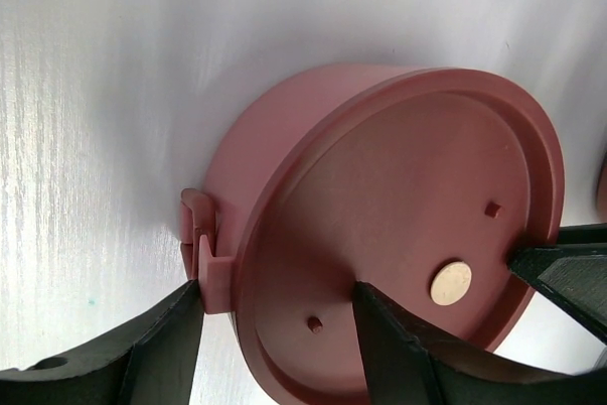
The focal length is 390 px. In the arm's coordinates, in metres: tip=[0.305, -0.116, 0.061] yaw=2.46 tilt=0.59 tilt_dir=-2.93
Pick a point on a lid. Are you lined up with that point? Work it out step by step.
Lid: at (433, 172)
Going straight down, the gripper lands at: (281, 293)
Gap right in the picture: about 0.054 m
Gap up in the picture: about 0.044 m
Picture right, in the arm's axes = (cos(yaw), sin(yaw)) = (cos(2.46), sin(2.46)) = (-0.777, 0.630)
Picture up, in the arm's axes = (-sin(yaw), cos(yaw)) = (-0.630, -0.777)
Move = gap right * picture right + gap up * picture up = 0.054 * (-0.777, 0.630) + 0.044 * (-0.630, -0.777) = (-0.070, 0.000) m
New position = tip + move = (0.305, -0.116) + (-0.070, 0.000) = (0.235, -0.116) m
Length of the move = sqrt((-0.070)^2 + 0.000^2) = 0.070 m
Lined up (within 0.02 m)? 0.070 >= 0.02, so no
